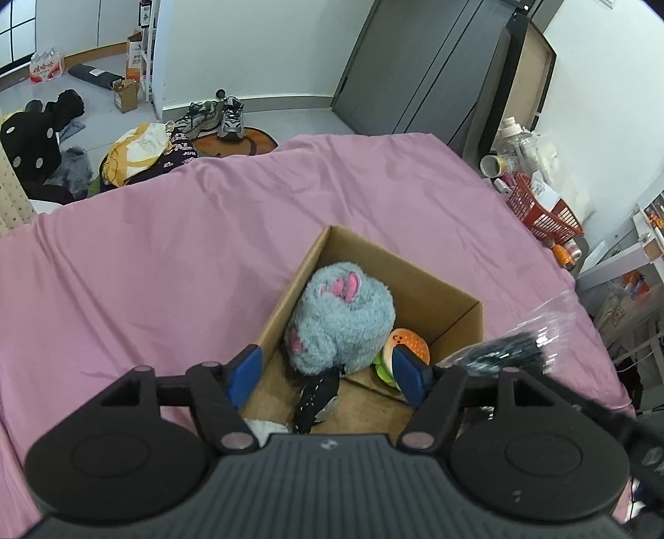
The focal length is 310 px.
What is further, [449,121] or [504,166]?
[449,121]

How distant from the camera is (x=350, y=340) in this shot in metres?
0.225

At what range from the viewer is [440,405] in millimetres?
73

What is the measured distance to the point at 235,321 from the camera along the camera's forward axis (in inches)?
10.77

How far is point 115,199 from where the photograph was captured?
0.298 meters

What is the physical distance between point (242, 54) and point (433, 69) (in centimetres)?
80.6

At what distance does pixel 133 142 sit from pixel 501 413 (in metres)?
1.090

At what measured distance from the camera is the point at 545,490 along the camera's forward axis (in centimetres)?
3.6

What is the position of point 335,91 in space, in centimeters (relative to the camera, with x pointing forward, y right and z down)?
(147.7, 4.5, -101.7)

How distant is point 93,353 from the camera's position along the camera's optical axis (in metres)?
0.211

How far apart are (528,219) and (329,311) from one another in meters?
0.561

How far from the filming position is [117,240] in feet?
0.896

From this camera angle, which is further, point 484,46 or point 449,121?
point 449,121

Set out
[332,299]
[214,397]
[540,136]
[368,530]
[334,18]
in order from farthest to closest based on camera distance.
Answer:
[334,18]
[540,136]
[332,299]
[214,397]
[368,530]

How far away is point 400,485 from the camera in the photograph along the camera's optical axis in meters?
0.046

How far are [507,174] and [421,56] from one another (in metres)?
0.748

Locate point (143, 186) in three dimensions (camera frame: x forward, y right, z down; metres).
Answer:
(0.318, -0.225, -0.109)

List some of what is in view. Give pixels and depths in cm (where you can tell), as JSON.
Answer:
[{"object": "open cardboard box", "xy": [440, 286], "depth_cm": 25.4}, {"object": "grey fluffy plush", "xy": [340, 319], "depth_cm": 22.7}, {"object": "burger plush", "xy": [414, 341]}, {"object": "pink bedspread", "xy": [166, 265], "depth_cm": 28.0}]
